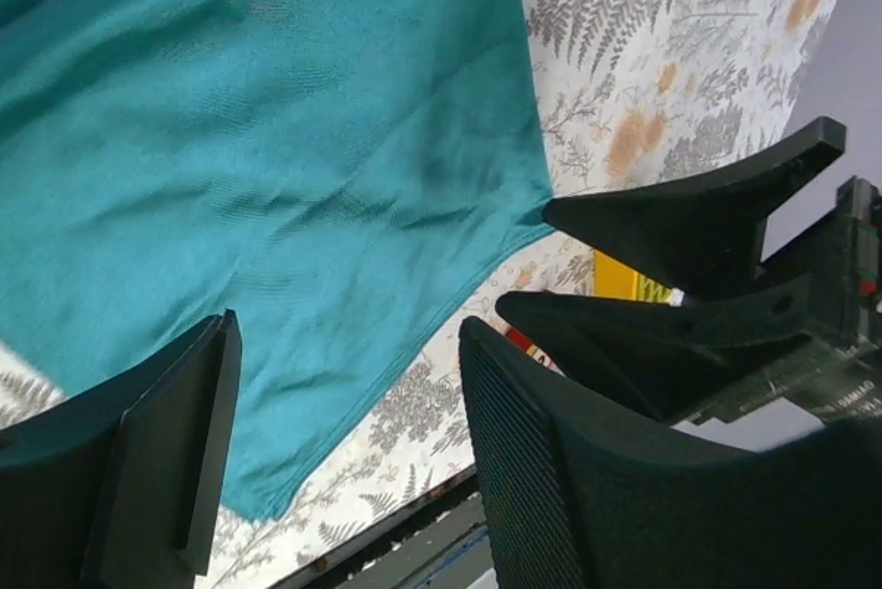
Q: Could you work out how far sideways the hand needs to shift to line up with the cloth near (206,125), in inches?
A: 1.8 inches left
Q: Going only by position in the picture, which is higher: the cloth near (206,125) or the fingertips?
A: the cloth near (206,125)
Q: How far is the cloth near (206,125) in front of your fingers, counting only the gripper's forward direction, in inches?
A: 3.0 inches
